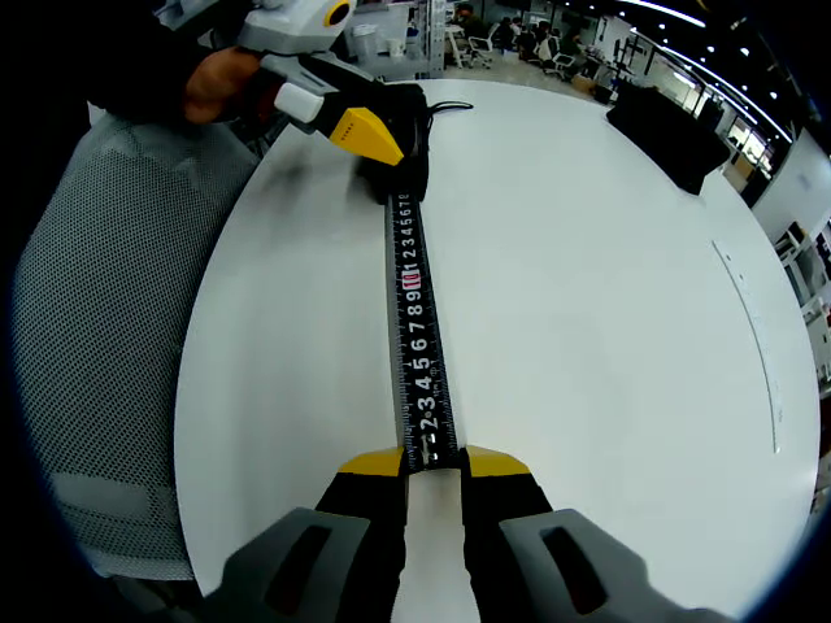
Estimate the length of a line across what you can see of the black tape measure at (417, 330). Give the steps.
Real size ~ 2.3 cm
Edges: (391, 335), (437, 328)
Size in the image = sqrt((437 - 391)**2 + (335 - 328)**2) = 47 px
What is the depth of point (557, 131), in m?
0.286
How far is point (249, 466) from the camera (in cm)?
11.7
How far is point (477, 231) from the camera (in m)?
0.189
